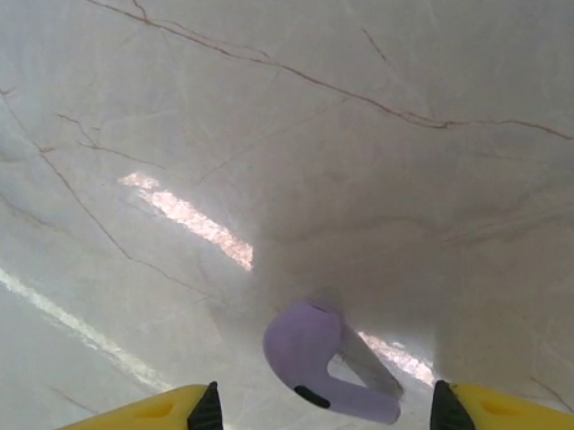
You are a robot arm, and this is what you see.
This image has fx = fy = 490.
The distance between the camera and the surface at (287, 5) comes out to 8.8 cm.
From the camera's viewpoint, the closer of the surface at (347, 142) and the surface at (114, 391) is the surface at (347, 142).
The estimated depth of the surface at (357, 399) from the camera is 9.9 cm.
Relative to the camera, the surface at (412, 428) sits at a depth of 10.4 cm.
